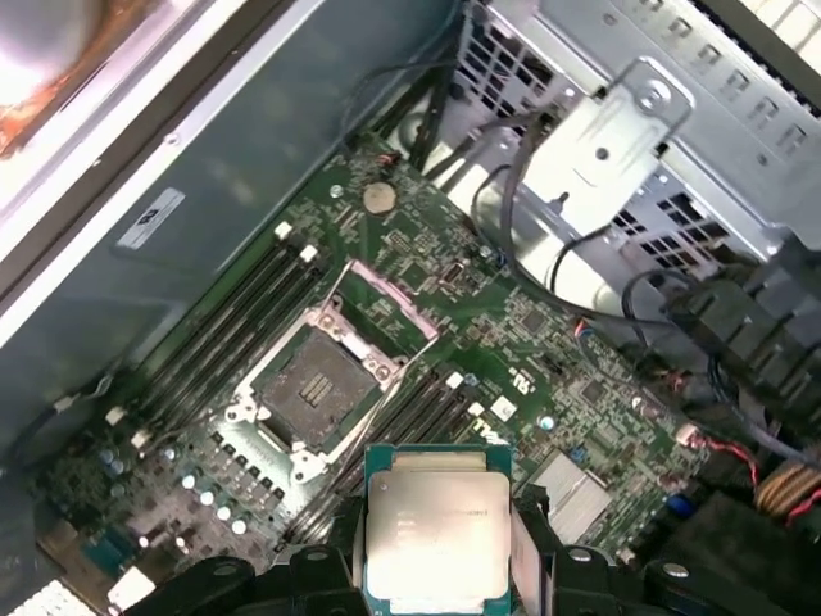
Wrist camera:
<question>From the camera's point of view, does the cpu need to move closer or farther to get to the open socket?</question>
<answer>Farther.</answer>
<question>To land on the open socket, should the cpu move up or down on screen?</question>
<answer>Up.</answer>
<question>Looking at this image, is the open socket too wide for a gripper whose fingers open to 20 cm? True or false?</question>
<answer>False.</answer>
